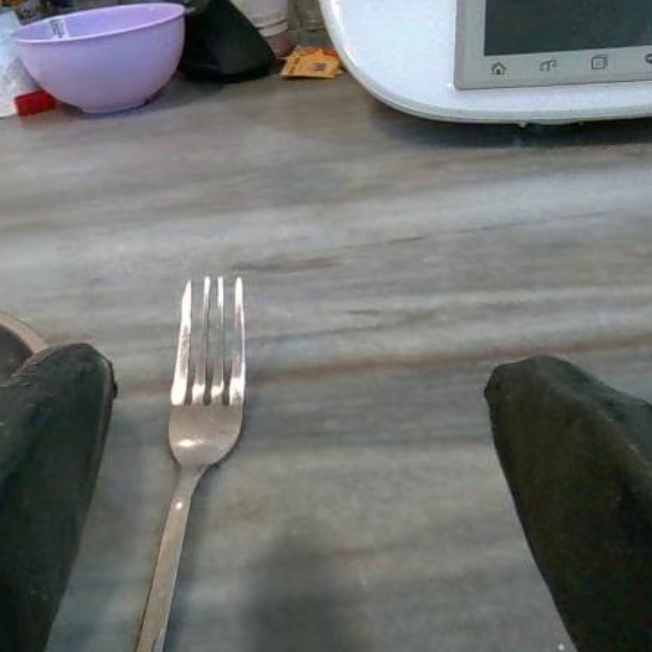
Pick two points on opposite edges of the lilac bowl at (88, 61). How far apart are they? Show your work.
Actual span ~ 12.3 cm
Endpoints: (29, 71), (181, 48)
Span in the image = sqrt((181 - 29)**2 + (71 - 48)**2) = 154 px
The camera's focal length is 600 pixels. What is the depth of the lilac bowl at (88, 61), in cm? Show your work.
Depth = focal length * actual span / span in the image = 600 * 12.3 / 154 = 47.9 cm
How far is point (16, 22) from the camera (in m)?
0.53
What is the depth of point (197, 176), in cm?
35.8
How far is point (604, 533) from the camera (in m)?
0.07
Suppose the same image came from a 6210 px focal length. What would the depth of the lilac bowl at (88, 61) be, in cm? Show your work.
Depth = focal length * actual span / span in the image = 6210 * 12.3 / 154 = 496.0 cm
